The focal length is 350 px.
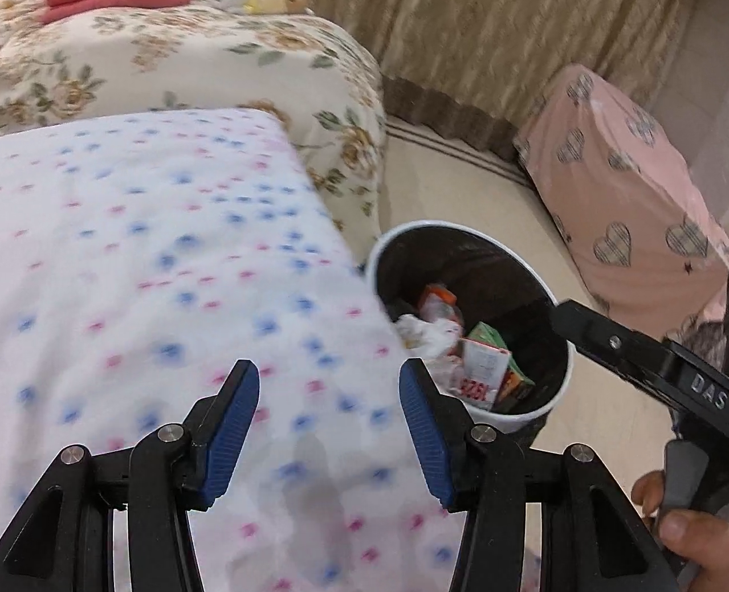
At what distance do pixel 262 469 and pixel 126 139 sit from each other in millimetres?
302

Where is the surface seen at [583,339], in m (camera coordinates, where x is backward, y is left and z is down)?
(-0.143, -0.105, 0.022)

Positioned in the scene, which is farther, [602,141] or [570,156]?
[570,156]

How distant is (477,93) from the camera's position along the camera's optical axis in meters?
1.721

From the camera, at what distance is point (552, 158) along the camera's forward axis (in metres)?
1.577

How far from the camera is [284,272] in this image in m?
0.205

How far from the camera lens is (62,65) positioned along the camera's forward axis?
55.3 cm

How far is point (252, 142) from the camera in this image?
291 mm

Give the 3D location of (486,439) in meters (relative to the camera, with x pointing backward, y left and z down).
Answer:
(-0.077, -0.030, 0.035)

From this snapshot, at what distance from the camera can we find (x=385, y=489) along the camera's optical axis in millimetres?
144

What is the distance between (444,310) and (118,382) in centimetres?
29.4

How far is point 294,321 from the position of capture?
18.9cm

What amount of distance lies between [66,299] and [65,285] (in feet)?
0.037

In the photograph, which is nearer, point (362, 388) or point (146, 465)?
point (146, 465)

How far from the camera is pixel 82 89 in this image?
24.08 inches

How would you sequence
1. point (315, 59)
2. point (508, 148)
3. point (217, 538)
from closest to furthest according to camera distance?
point (217, 538) → point (315, 59) → point (508, 148)

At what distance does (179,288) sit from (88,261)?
6.6 centimetres
